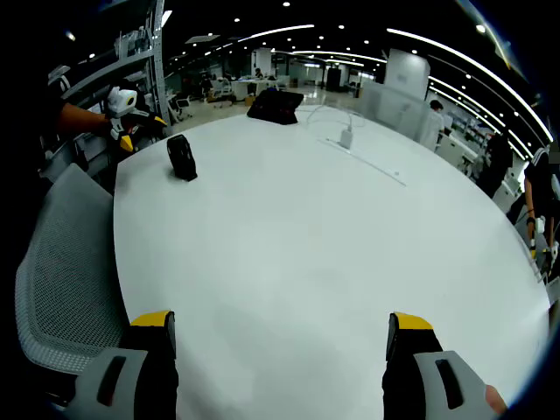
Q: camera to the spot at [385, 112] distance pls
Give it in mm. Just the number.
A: 841
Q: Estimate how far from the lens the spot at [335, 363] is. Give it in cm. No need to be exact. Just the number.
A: 14
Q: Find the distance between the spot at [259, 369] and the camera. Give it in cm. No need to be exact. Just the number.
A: 14
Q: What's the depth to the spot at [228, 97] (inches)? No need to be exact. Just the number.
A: 150
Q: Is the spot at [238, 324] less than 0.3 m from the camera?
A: yes
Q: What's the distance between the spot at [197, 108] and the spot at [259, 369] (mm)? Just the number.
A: 4921
